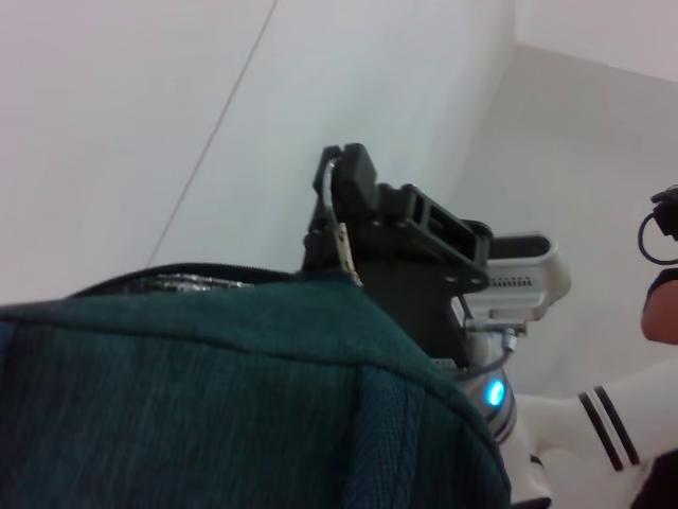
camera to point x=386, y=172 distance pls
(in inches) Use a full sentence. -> Looking through the camera, point x=386, y=172 is about 45 inches away.
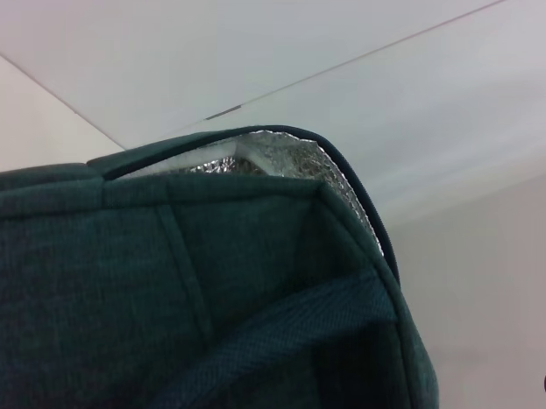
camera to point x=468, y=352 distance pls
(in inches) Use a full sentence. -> Looking through the camera, point x=468, y=352 is about 57 inches away.
